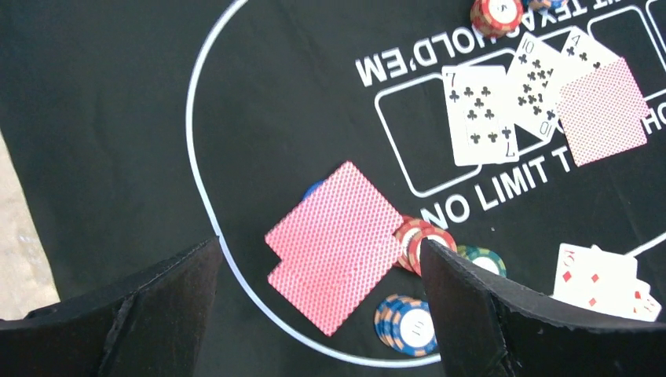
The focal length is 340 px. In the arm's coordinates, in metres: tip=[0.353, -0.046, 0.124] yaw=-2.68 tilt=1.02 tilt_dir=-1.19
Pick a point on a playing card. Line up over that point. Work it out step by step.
Playing card: at (484, 144)
Where the gripper would land: (307, 248)
Error right in the picture ≈ 0.151 m
Error up in the picture ≈ 0.089 m
Picture right, in the arm's axes = (cos(yaw), sin(yaw)) = (cos(-2.68), sin(-2.68)) = (-0.895, -0.445)
Picture up, in the arm's axes = (-sin(yaw), cos(yaw)) = (0.445, -0.895)
Move = error right × picture right + error up × picture up = 0.151 × (-0.895, -0.445) + 0.089 × (0.445, -0.895) = (-0.096, -0.147) m
Target = tip + move = (0.353, -0.046) + (-0.096, -0.147) = (0.257, -0.193) m
Distance to move = √((-0.096)² + (-0.147)²) = 0.176 m
Lined up to begin with (within 0.02 m)? 0.176 ≥ 0.02, so no
